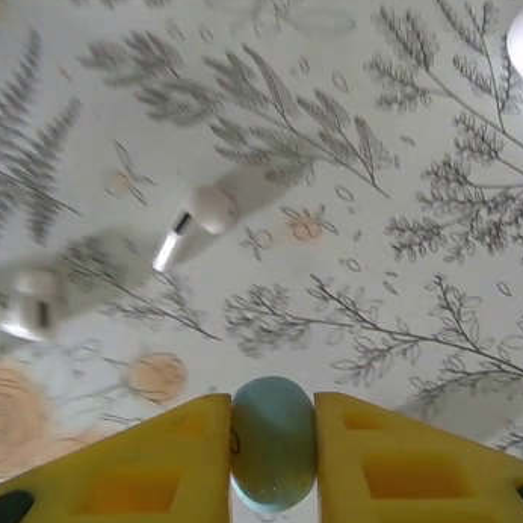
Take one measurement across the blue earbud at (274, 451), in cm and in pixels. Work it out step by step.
True size: about 2.0 cm
Opposite edges: (274, 377), (274, 513)
Apparent size = 513 - 377 = 136 px
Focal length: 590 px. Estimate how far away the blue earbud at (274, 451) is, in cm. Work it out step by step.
Depth = focal length * true size / apparent size = 590 * 2.0 / 136 = 8.7 cm
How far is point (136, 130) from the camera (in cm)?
19.7
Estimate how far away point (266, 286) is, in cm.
19.5
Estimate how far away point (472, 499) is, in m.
0.062
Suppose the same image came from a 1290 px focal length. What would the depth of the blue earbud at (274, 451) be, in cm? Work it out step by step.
Depth = focal length * true size / apparent size = 1290 * 2.0 / 136 = 19.0 cm
